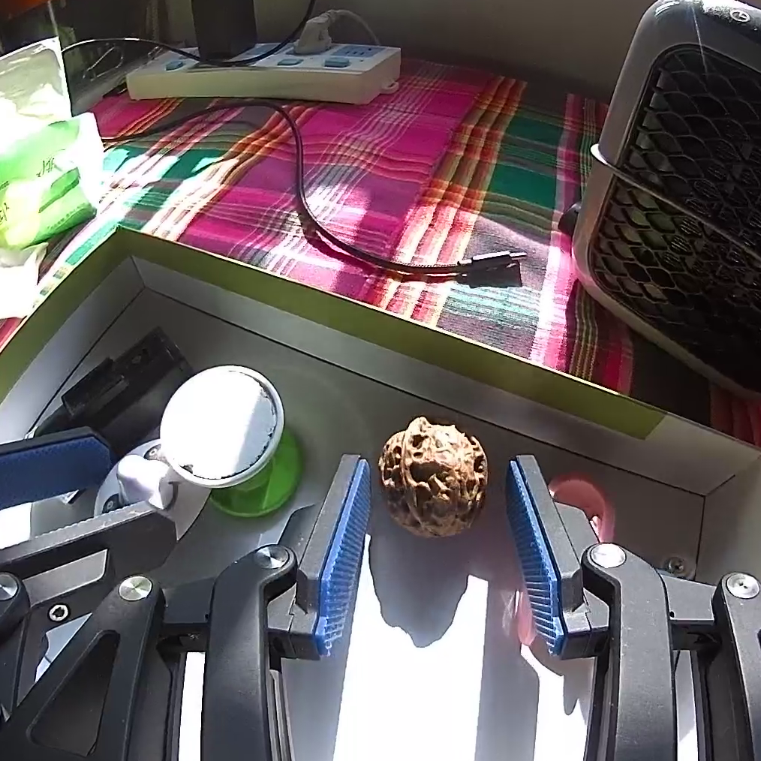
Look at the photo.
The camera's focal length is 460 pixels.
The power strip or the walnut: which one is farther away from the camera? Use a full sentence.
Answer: In this photo, of the power strip and the walnut, the more distant one is the power strip.
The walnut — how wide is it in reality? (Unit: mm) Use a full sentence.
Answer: To grasp the walnut, the gripper must open about 27 mm.
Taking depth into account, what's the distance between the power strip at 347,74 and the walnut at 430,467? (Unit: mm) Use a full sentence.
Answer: The segment joining the power strip at 347,74 and the walnut at 430,467 has a length of 281 mm.
